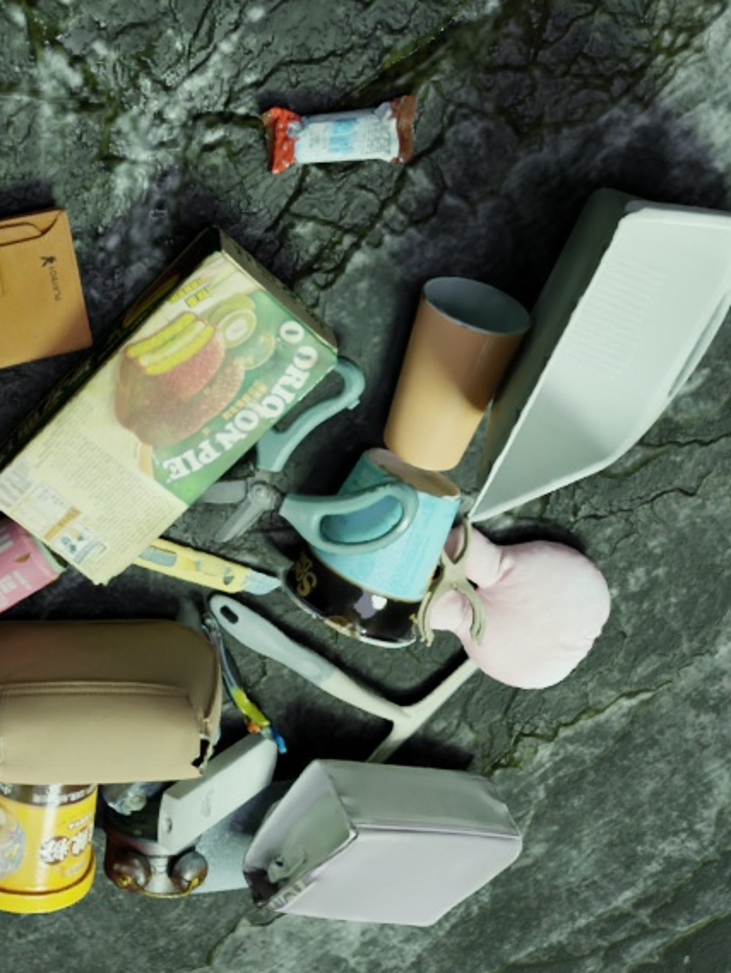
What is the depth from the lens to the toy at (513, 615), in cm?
124.5
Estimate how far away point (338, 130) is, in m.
1.01
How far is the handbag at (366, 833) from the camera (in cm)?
132.5
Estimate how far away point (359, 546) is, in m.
1.11
